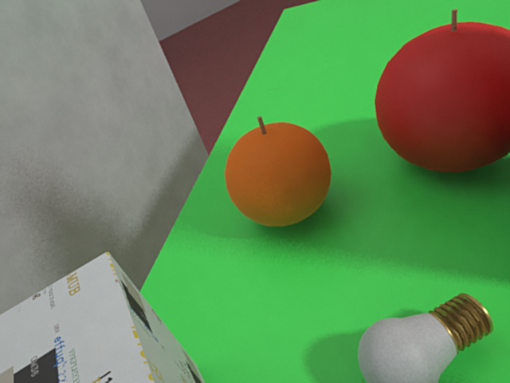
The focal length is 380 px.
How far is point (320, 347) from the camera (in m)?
0.167
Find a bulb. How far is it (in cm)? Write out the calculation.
Pixel: (421, 341)
Endpoints: (360, 367), (493, 323)
Apparent size = sqrt((493 - 360)**2 + (367 - 323)**2) = 140 px
Actual size ~ 5.0 cm
Depth = focal length * actual size / apparent size = 380 * 5.0 / 140 = 13.6 cm
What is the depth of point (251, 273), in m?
0.211
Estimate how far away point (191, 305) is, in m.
0.206
